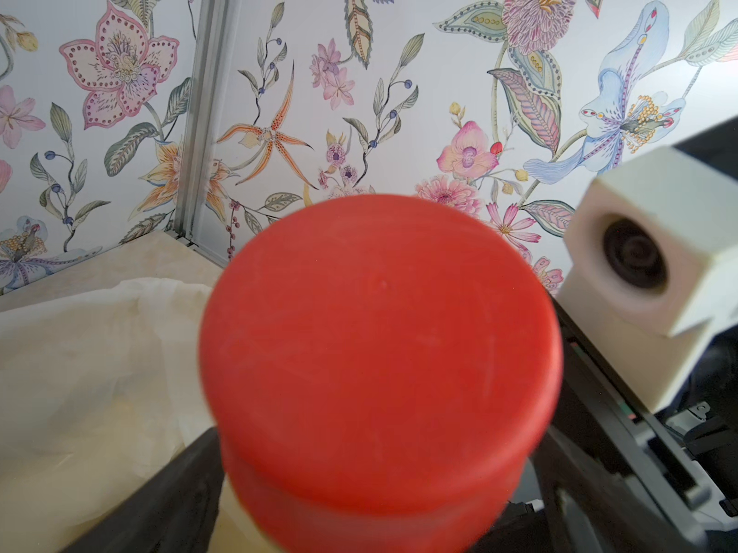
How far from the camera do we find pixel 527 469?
0.191 meters

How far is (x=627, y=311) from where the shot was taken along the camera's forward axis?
0.257ft

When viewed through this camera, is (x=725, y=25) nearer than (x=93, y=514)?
No

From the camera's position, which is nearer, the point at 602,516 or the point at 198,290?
the point at 602,516

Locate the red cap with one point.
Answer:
[380, 354]

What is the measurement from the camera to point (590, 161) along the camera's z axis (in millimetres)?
465

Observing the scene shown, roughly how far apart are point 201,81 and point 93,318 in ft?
1.700

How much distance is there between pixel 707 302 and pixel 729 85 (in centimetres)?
56.8

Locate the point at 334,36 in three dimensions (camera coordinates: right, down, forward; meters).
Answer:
(-0.055, -0.361, 0.493)

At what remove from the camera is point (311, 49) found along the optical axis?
1.675 feet

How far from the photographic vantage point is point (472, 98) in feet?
1.555

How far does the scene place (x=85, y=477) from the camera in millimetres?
262

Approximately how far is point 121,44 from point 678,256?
618 millimetres

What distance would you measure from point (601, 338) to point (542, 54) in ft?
1.557

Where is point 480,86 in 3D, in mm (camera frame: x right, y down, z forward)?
(172, -274, 464)

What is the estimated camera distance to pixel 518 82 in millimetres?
447

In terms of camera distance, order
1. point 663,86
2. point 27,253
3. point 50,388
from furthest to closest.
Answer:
1. point 27,253
2. point 663,86
3. point 50,388

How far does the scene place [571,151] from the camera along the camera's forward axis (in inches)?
18.35
